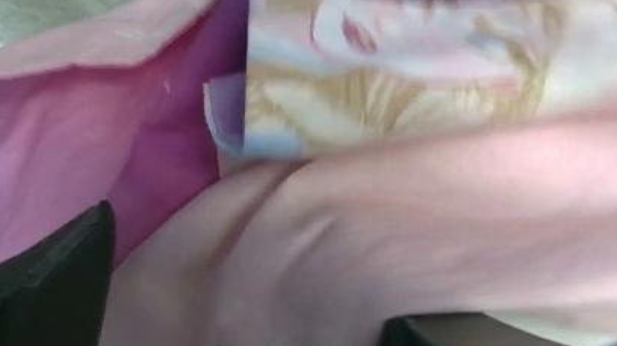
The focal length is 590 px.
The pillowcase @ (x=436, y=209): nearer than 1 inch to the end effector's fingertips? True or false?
False.
